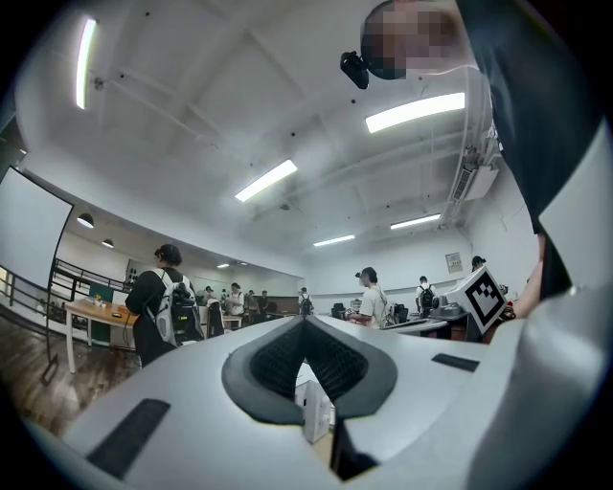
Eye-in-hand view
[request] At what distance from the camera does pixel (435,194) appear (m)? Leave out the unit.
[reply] 2.82
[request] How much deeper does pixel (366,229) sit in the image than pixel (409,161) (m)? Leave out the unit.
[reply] 2.26
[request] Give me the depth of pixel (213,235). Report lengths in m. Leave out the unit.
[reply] 3.03
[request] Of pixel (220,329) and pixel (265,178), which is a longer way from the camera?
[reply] pixel (220,329)
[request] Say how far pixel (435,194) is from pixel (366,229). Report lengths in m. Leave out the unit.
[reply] 2.21
